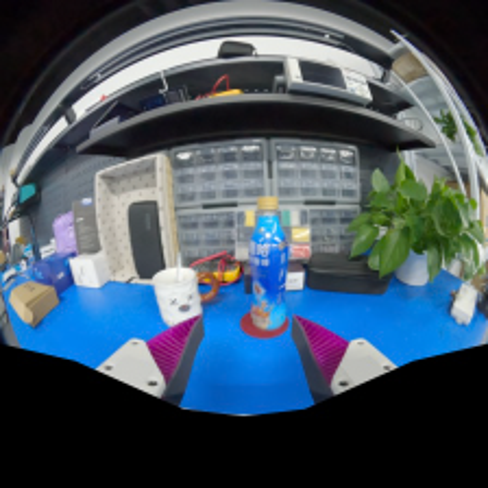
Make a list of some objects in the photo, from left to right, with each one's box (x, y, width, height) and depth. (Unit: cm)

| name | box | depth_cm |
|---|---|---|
| small white box | [70, 251, 41, 37] | 42.8 |
| black case | [129, 200, 37, 79] | 46.8 |
| white mug | [152, 268, 68, 59] | 29.1 |
| clear plastic drawer cabinet | [170, 139, 98, 68] | 49.8 |
| red round coaster | [240, 312, 50, 26] | 32.3 |
| blue plastic bottle | [248, 196, 40, 135] | 26.4 |
| clear plastic drawer cabinet | [270, 139, 89, 64] | 49.4 |
| small white box | [285, 261, 20, 29] | 42.9 |
| black case | [307, 253, 85, 41] | 39.5 |

